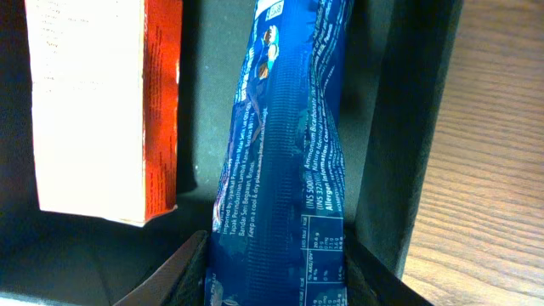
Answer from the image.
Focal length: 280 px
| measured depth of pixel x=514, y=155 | 6.5 inches |
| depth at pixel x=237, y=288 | 2.7 inches |
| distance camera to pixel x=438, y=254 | 7.1 inches |
